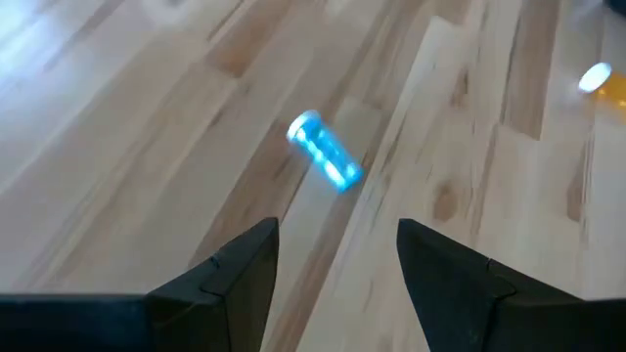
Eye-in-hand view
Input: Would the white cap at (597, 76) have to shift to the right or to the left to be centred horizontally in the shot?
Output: Left.
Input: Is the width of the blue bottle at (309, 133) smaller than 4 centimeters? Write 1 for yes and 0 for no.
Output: 1
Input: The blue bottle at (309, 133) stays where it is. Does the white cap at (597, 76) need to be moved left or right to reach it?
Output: Left.
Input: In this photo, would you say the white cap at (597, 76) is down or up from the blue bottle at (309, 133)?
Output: Up.
